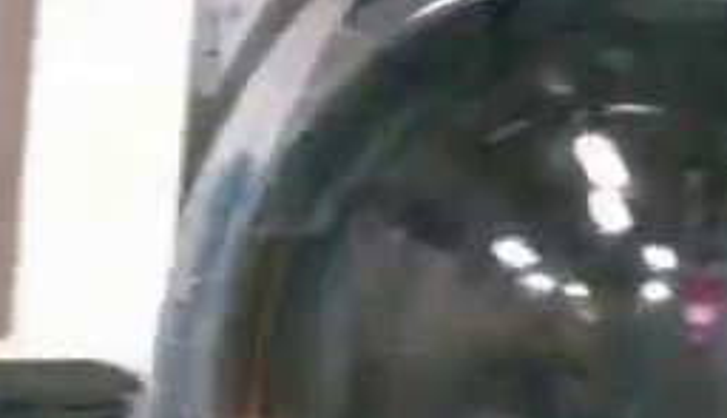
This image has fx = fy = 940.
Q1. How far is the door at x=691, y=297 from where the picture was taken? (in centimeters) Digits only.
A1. 45.4

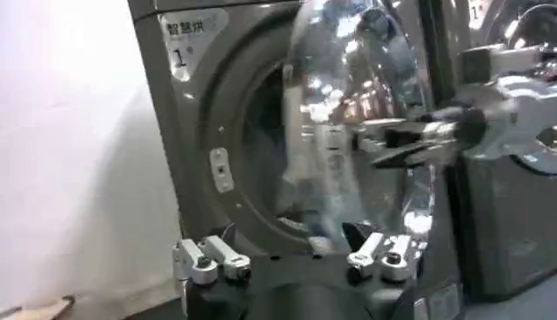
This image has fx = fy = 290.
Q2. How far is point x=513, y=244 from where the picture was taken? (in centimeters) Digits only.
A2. 82.2

